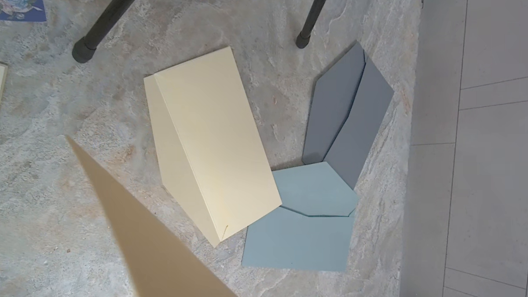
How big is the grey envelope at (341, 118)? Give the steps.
True span ~ 19.2 cm
Edge pixels: (324, 160), (368, 58)
Span in pixels = sqrt((368 - 324)**2 + (160 - 58)**2) = 111 px
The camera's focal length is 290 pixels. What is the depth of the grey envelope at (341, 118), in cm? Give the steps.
Depth = focal length * true span / span in pixels = 290 * 19.2 / 111 = 50.2 cm
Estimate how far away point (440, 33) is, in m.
0.601
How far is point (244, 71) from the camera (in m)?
0.404
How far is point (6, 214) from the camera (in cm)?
29.3
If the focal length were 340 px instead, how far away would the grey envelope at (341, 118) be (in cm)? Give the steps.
Depth = focal length * true span / span in pixels = 340 * 19.2 / 111 = 58.8 cm
